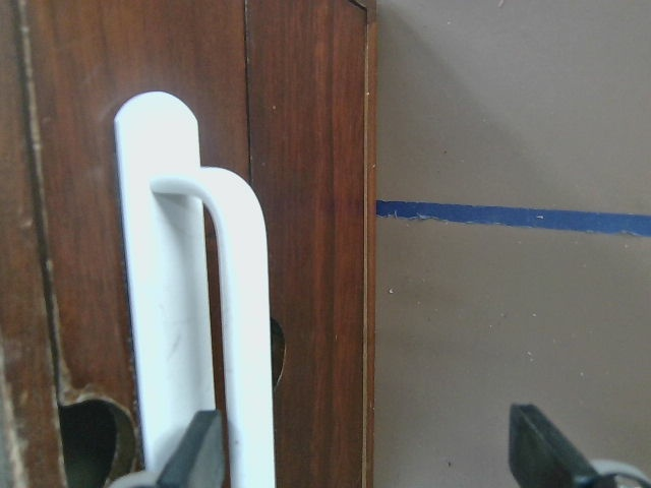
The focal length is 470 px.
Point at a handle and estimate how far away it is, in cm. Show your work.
Position in the image: (166, 185)
Opposite edges: (129, 297), (268, 285)
Size in pixels = sqrt((268 - 129)^2 + (297 - 285)^2) = 140 px
True size: about 4.1 cm
Depth = focal length * true size / size in pixels = 470 * 4.1 / 140 = 13.8 cm
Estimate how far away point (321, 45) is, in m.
0.217
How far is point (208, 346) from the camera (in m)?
0.161
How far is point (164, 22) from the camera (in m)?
0.141
